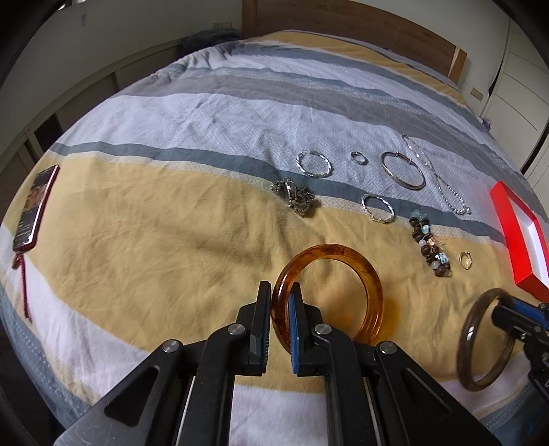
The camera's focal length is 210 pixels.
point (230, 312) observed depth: 13.1 centimeters
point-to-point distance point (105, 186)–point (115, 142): 10.1 centimeters
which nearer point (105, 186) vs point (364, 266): point (364, 266)
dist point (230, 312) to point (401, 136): 36.6 centimeters
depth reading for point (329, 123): 28.2 centimeters
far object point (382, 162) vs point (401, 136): point (401, 136)
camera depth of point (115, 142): 21.5 centimeters
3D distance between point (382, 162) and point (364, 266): 17.8 centimeters
